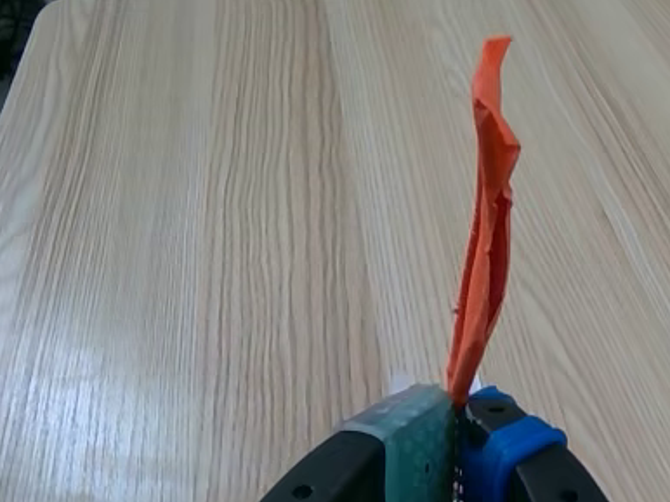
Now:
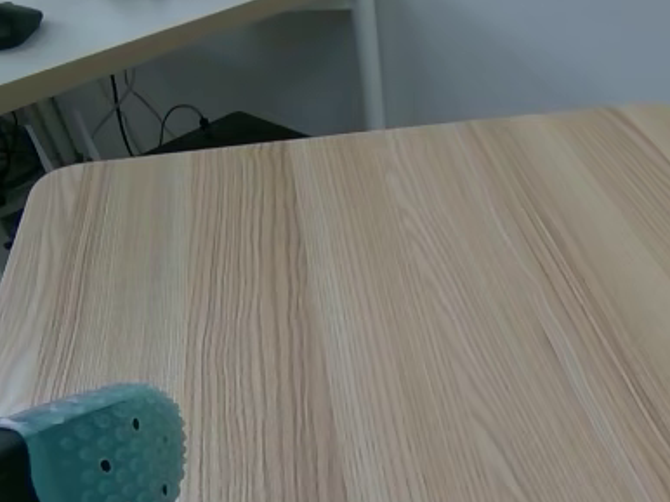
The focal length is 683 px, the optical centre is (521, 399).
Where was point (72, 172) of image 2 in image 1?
[83, 1]
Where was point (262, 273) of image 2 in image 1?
[292, 121]
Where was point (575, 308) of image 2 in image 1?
[634, 183]
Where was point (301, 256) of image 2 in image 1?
[335, 106]
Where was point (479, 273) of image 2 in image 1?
[530, 139]
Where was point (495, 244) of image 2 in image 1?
[548, 110]
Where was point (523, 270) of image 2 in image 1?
[578, 139]
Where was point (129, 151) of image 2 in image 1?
hidden
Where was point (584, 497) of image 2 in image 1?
[640, 376]
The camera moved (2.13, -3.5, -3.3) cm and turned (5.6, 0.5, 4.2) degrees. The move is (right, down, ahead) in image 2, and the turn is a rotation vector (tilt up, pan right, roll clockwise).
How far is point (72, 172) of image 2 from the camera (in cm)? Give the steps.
Same point in image 1: (83, 1)
Lens distortion: too large to triangulate
Depth ~ 55.2 cm
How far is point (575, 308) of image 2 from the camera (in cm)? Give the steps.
Same point in image 1: (634, 183)
Lens distortion: small
Without the rotation = (634, 183) rotated by (-5.6, -0.5, -4.2) degrees = (612, 247)
Parallax in y = 247 - 308 = -61 px
Pixels from centre = 247 - 399 = -152 px
Depth = (focal length * move down - pixels from centre * move ahead) / parallax = (683 * (-3.5) - (-152) * (-3.3)) / (-61) = (-2390.5 - 501.6) / (-61) = -2892.1 / (-61) = 47.4 cm
